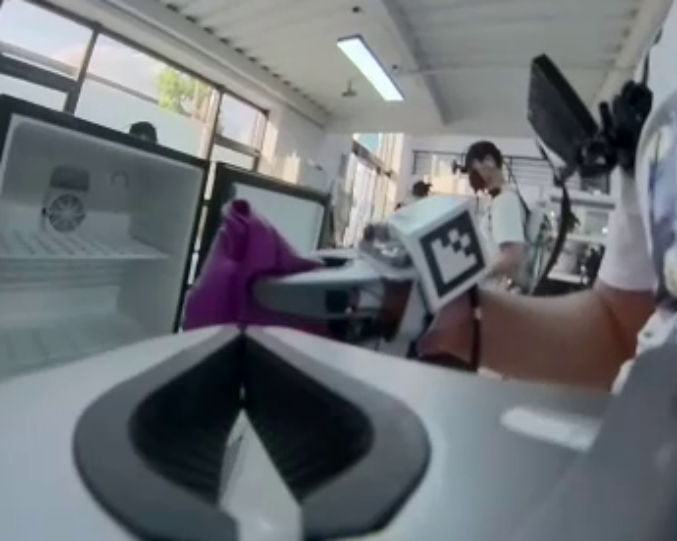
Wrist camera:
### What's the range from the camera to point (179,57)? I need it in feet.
6.9 feet

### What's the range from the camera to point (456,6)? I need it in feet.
5.3 feet

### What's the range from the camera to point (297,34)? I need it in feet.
7.0 feet

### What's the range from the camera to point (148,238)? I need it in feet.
1.7 feet

